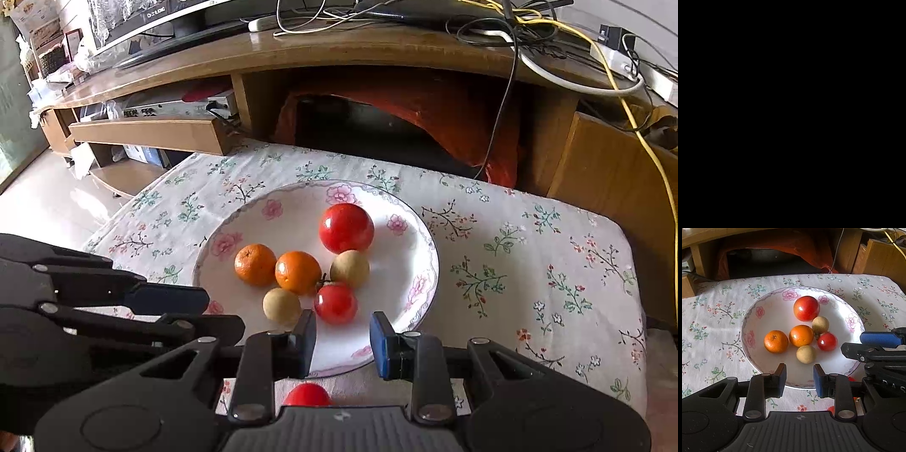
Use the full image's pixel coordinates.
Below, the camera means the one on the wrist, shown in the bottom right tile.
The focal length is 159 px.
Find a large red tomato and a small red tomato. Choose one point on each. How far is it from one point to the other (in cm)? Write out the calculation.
Large red tomato: at (806, 308), depth: about 24.3 cm
Small red tomato: at (827, 341), depth: about 22.2 cm
Difference across the image: about 5.7 cm
Depth difference = 24.3 - 22.2 = 2.1 cm
Total distance = sqrt(difference across the image^2 + depth difference^2) = sqrt(5.7^2 + 2.1^2) = 6.1 cm
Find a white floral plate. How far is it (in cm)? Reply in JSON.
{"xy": [771, 319], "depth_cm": 26.0}
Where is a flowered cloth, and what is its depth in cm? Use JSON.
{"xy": [695, 326], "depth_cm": 24.9}
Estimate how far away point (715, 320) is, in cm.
26.2
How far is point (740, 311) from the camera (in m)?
0.282
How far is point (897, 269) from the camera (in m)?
0.373
